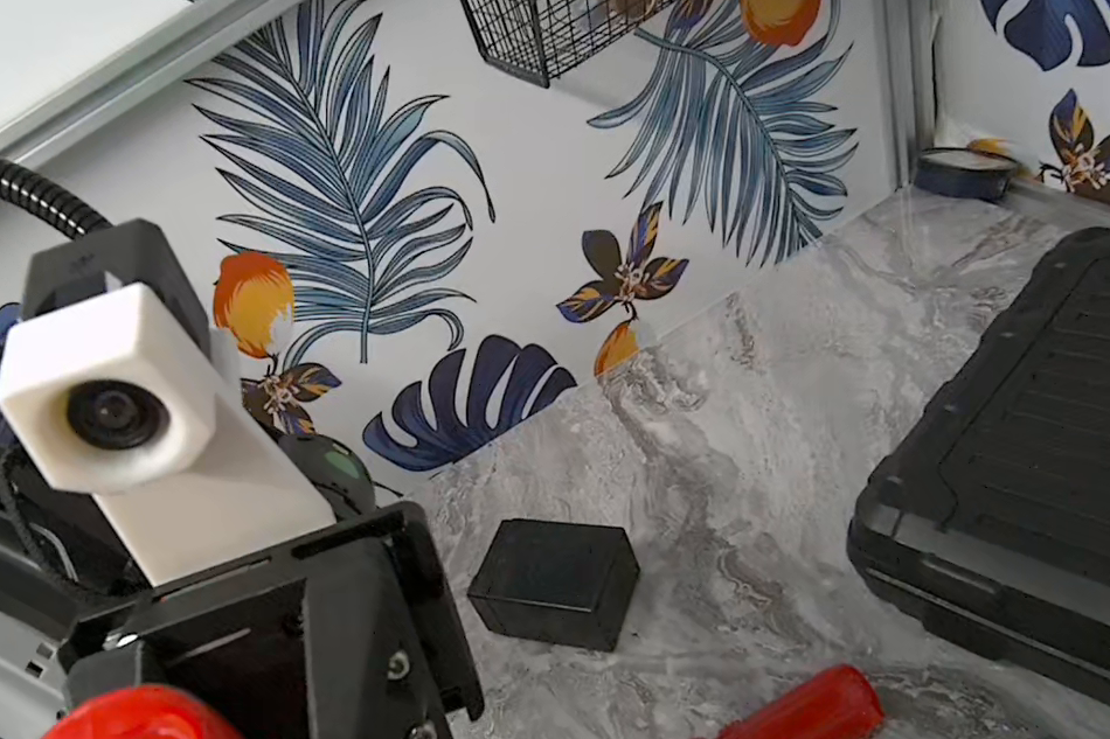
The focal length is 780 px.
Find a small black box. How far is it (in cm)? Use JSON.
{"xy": [555, 580], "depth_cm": 54.7}
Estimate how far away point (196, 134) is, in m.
0.611
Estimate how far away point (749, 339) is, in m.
0.708
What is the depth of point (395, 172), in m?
0.671
